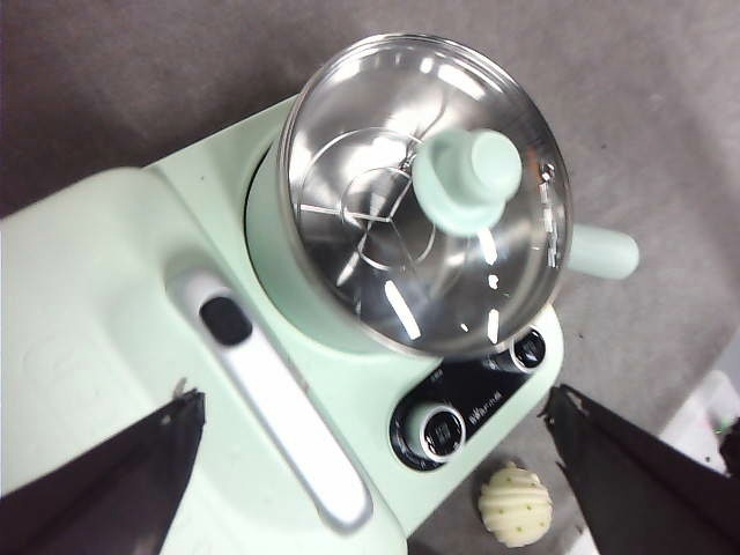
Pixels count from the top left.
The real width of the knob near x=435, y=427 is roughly 37 millimetres.
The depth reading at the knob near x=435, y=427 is 311 millimetres.
